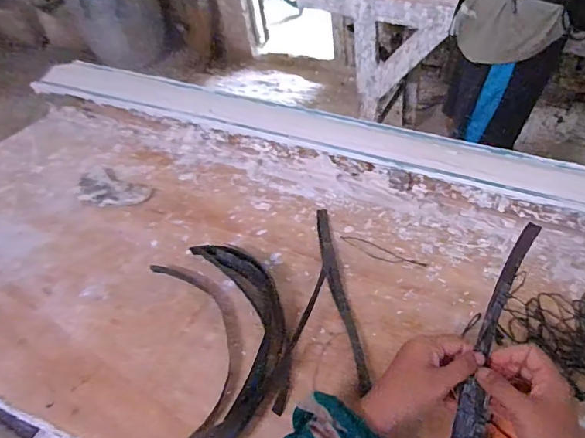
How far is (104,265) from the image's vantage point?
2.222ft

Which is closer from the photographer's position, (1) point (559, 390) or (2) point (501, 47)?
(1) point (559, 390)

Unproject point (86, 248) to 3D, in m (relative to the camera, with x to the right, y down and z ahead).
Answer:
(-0.285, 0.044, 0.709)

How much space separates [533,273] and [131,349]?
0.509m

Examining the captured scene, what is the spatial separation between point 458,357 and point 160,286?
39.4 cm

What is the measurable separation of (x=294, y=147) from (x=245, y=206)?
0.131 meters

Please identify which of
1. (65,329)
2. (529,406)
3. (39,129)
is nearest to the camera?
(529,406)

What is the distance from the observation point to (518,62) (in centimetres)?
97.3

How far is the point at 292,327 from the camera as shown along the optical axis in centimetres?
53.4

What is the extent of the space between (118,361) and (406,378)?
13.28 inches

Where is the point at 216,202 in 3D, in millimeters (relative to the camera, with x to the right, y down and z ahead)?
(-112, -23, 743)

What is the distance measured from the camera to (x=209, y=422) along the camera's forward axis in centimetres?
46.8

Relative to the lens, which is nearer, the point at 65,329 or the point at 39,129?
the point at 65,329

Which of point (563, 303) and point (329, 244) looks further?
point (329, 244)

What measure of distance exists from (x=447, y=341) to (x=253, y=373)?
0.682 feet

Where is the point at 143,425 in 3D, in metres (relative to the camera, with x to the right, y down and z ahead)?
(-0.147, 0.211, 0.487)

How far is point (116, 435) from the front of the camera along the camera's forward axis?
0.483 m

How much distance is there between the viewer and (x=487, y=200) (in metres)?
0.633

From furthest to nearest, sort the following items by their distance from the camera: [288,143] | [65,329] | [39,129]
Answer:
1. [39,129]
2. [288,143]
3. [65,329]

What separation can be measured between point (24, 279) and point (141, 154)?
0.279 metres

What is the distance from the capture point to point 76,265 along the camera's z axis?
687 mm

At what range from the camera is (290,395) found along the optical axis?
48.5 cm

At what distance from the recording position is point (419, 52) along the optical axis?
57.47 inches
